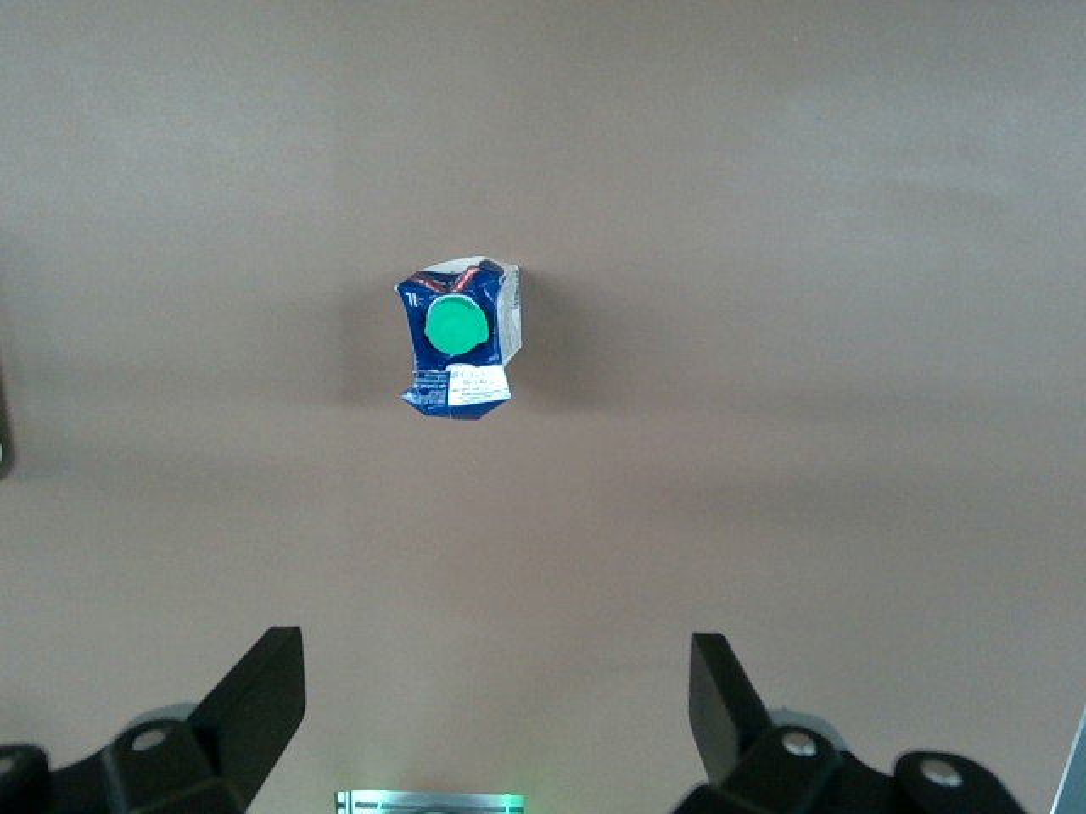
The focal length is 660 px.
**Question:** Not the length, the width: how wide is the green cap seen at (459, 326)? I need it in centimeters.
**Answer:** That'd be about 3.5 centimeters.

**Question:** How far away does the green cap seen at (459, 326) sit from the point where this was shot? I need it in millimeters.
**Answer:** The depth is 363 millimeters.

